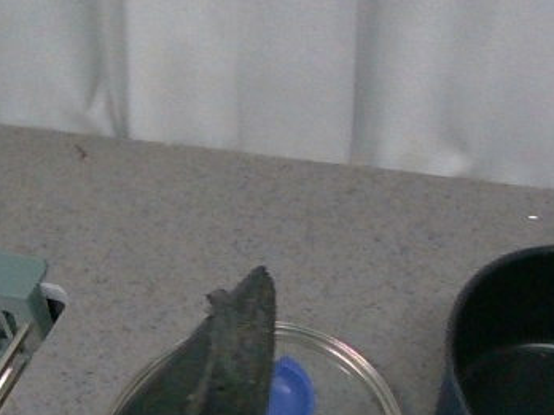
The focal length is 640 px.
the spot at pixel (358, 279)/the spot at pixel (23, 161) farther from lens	spot at pixel (23, 161)
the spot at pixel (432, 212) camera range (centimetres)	52.0
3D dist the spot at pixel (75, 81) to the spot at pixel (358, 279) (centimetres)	30.8
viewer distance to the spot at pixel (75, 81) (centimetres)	57.7
